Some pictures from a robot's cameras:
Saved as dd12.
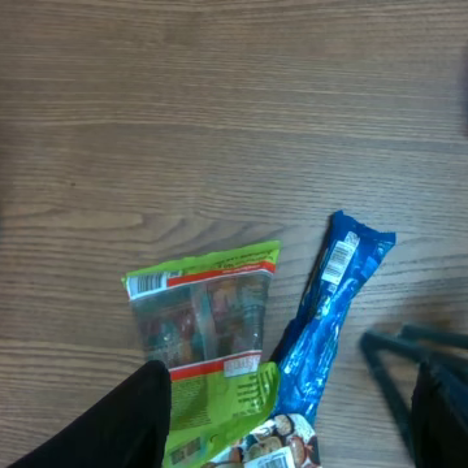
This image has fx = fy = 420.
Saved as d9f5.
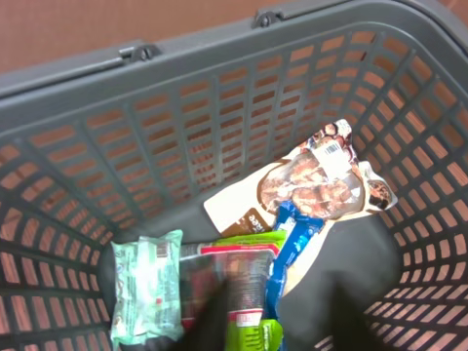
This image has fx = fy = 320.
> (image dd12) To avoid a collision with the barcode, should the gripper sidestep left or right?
left
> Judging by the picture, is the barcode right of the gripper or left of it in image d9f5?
left
